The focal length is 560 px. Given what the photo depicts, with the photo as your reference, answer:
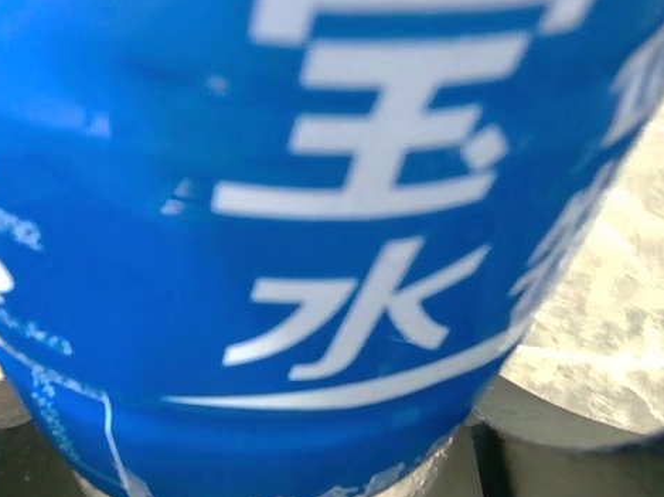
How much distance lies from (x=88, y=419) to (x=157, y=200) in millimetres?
32

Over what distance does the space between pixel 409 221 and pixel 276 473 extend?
0.037 m

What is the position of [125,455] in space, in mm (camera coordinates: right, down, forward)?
(-24, 24, 64)

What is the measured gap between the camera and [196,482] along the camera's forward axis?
66mm

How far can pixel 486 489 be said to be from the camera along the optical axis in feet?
0.237

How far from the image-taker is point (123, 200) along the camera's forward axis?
4.4 centimetres

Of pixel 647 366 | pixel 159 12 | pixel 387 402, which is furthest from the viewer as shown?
pixel 647 366

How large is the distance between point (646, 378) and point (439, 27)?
263mm

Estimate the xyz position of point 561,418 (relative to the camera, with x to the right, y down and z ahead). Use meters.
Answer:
(0.031, 0.023, 0.076)

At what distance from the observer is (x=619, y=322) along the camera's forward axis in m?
0.267

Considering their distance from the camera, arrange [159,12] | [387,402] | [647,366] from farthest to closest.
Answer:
1. [647,366]
2. [387,402]
3. [159,12]

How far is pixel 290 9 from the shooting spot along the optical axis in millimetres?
38

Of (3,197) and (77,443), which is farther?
(77,443)

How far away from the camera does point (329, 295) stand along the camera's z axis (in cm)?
5.1

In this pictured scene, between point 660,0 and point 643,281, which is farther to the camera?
point 643,281

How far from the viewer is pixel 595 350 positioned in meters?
0.264

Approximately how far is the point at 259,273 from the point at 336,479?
0.114 ft

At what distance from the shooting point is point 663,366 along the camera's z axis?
10.06 inches

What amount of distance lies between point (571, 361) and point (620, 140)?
9.42 inches

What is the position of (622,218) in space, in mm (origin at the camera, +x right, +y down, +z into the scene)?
(147, -15, 288)

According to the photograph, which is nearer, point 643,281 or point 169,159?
point 169,159

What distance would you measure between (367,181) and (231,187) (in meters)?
0.011

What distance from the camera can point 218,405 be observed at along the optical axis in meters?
0.058
